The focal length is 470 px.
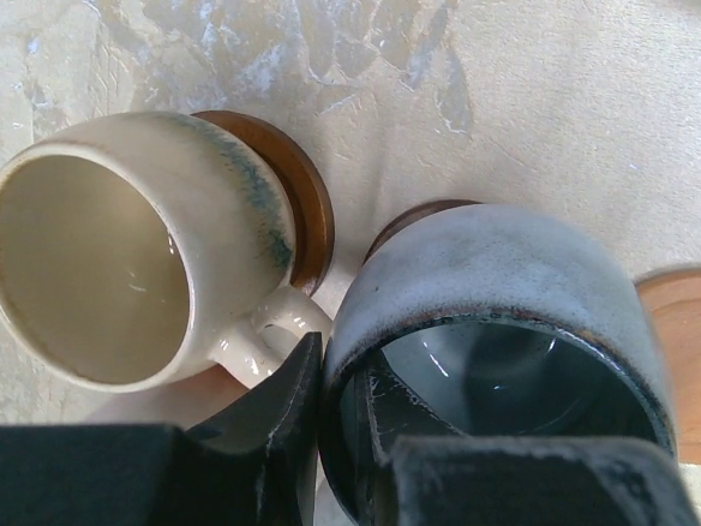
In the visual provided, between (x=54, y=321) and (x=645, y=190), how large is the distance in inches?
9.17

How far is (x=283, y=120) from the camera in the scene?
0.717 ft

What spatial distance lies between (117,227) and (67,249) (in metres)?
0.02

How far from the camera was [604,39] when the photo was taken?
0.565ft

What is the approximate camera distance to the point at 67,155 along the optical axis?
5.60 inches

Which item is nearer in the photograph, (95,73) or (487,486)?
(487,486)

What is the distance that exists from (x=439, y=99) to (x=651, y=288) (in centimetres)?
11.8

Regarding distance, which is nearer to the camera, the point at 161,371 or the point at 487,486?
the point at 487,486

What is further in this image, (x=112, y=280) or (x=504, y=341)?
(x=112, y=280)

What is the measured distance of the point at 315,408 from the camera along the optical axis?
0.285 feet

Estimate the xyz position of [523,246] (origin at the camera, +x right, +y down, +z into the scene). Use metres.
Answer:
(0.044, -0.004, 0.116)

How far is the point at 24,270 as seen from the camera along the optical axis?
0.17 metres

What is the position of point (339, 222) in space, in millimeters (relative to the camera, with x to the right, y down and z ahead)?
(-5, -19, 225)

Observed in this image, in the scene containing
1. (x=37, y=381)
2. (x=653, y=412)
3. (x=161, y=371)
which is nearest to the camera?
(x=653, y=412)

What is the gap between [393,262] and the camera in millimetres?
130

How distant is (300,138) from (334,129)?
17 mm

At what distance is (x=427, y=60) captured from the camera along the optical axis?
7.60 inches

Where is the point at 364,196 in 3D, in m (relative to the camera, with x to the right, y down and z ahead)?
(0.007, -0.031, 0.217)

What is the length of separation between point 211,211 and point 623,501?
135mm

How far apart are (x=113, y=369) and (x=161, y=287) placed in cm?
4.9

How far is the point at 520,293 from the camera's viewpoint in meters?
0.10

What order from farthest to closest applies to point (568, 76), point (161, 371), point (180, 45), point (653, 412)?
point (180, 45)
point (568, 76)
point (161, 371)
point (653, 412)

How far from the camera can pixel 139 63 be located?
23.2 cm
